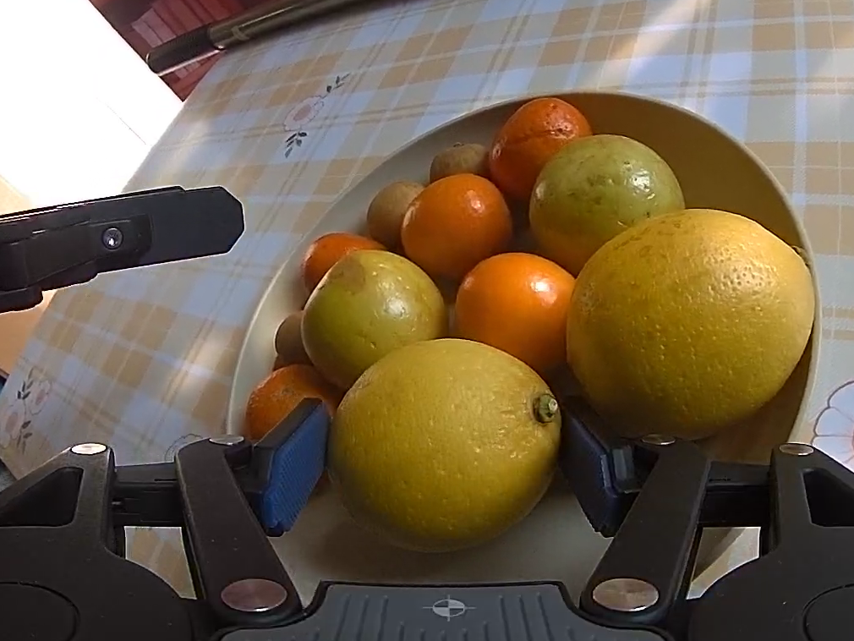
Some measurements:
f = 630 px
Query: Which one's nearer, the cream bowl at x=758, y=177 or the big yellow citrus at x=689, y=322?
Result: The big yellow citrus.
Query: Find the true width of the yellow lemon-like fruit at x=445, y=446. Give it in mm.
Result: 45 millimetres.
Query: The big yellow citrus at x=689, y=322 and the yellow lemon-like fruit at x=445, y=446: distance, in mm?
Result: 59 millimetres.
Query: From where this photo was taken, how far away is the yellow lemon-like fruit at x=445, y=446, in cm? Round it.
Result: 12 centimetres.
